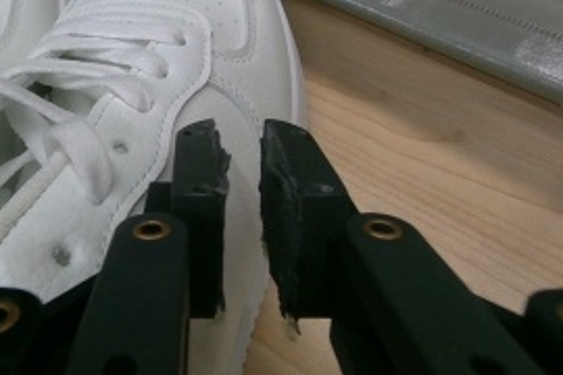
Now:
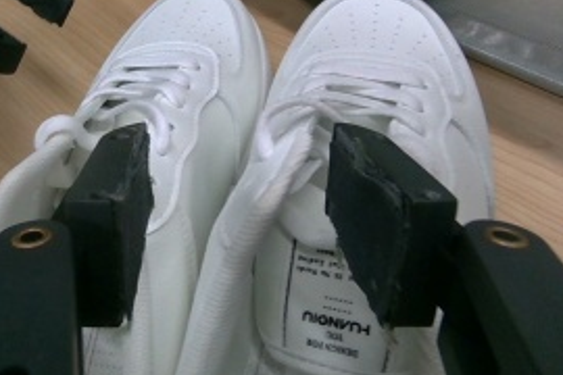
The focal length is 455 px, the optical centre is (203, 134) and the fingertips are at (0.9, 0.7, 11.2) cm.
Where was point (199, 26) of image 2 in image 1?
out of view
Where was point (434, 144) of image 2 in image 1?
[158, 121]
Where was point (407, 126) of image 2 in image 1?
[121, 99]
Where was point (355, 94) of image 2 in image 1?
[87, 60]
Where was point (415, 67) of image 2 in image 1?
[184, 17]
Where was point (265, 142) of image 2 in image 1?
out of view
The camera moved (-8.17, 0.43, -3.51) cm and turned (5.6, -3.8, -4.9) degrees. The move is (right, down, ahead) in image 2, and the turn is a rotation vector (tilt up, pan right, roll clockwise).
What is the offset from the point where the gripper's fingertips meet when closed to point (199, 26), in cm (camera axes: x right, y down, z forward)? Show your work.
Match in image 1: out of view, so can't triangulate
Depth ~ 24.0 cm
Right of the camera = (x - centre x) * depth / focal length = (199 - 203) * 24.0 / 455 = -0.2 cm
Down from the camera = (y - centre y) * depth / focal length = (26 - 134) * 24.0 / 455 = -5.7 cm
From the fingertips = (right, down, depth) - fingertips = (-0.2, -5.7, 24.0) - (0.9, 0.7, 11.2) = (-1.1, -6.4, 12.8) cm
If I closed now, would that point be between the fingertips? no
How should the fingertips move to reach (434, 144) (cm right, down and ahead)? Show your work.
Match in image 1: (158, 121)
Lens distortion: small
With the camera's turn undone = (158, 121) rotated by (-5.6, 3.8, 4.9) degrees = (188, 163)
Shift in x = 188 - 434 = -246 px
Pixels from centre = 188 - 203 = -15 px
Depth = (focal length * move right - pixels from centre * move ahead) / shift = (455 * (-8.17) - (-15) * (-3.51)) / (-246) = (-3717.35 - 52.65) / (-246) = -3770 / (-246) = 15.3 cm
Right of the camera = (x - centre x) * depth / focal length = (434 - 203) * 15.3 / 455 = 7.8 cm
Down from the camera = (y - centre y) * depth / focal length = (144 - 134) * 15.3 / 455 = 0.3 cm
From the fingertips = (right, down, depth) - fingertips = (7.8, 0.3, 15.3) - (0.9, 0.7, 11.2) = (6.9, -0.4, 4.1) cm
If I closed now, would that point be between the fingertips? no
